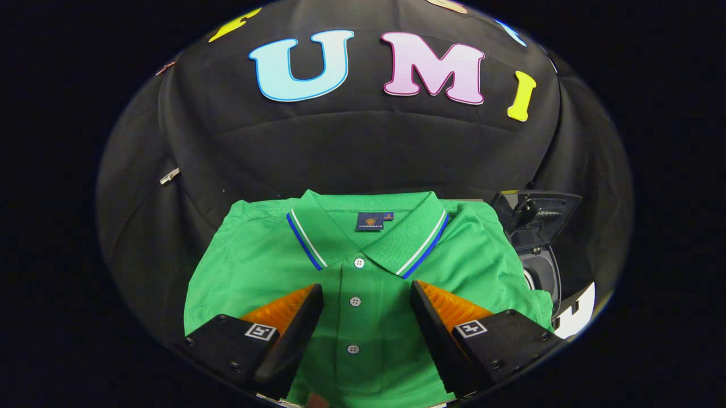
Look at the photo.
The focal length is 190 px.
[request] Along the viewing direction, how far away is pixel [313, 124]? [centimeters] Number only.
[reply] 51.7
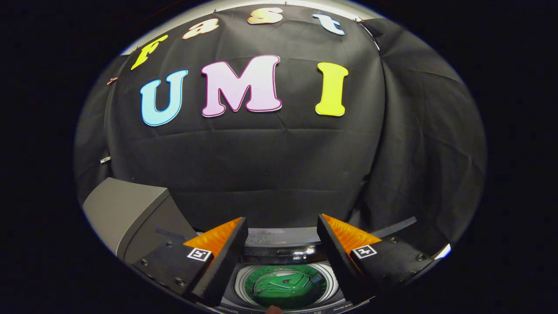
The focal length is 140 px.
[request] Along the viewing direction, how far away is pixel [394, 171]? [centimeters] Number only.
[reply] 55.2
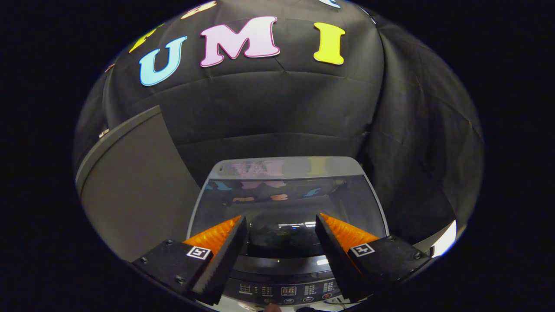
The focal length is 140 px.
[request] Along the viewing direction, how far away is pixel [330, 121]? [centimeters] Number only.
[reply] 65.2
